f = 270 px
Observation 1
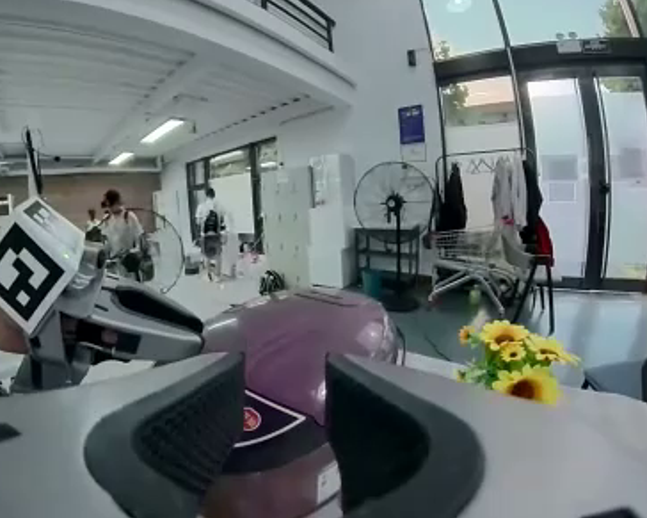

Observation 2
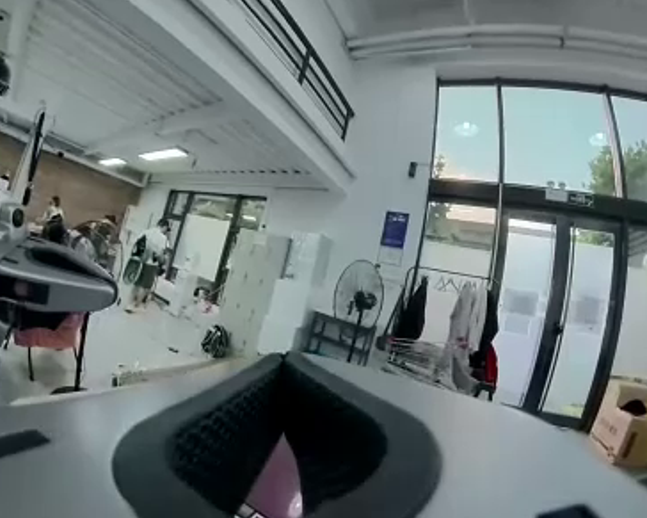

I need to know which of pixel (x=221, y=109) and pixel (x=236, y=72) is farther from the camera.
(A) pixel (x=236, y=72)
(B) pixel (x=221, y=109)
B
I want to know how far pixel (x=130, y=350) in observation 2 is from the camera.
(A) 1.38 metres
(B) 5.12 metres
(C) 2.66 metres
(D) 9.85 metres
C
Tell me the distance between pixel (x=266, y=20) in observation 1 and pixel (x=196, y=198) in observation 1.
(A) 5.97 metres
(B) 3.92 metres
B
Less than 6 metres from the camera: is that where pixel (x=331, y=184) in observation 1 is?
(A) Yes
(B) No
A
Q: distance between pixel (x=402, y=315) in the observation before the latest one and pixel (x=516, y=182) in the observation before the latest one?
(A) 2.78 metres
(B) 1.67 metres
B
